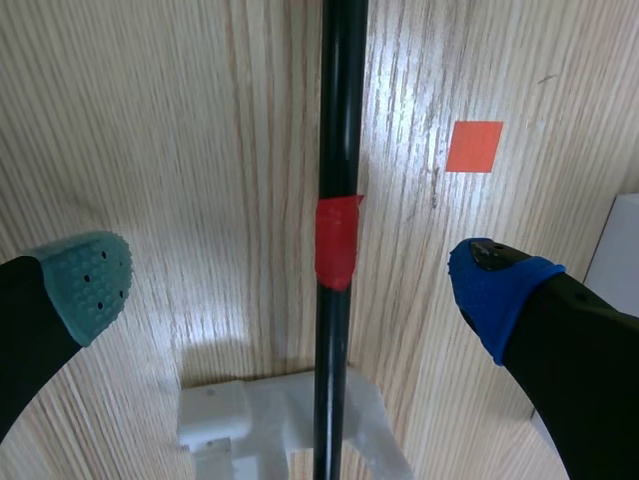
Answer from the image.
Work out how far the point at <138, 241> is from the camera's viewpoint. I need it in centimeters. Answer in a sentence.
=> The point at <138, 241> lies at roughly 12.8 centimeters from the camera.
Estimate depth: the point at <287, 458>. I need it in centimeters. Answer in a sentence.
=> Along the camera's viewing axis, the point at <287, 458> is 14.9 centimeters out.
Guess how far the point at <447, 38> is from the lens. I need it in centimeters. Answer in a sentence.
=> The camera is separated from the point at <447, 38> by 12.0 centimeters.
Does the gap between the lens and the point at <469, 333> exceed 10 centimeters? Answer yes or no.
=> yes
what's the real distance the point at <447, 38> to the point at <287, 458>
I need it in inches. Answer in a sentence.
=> A straight line from the point at <447, 38> to the point at <287, 458> would be 6.2 inches long.
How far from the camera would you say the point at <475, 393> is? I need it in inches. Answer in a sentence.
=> The point at <475, 393> lies at roughly 8.4 inches from the camera.
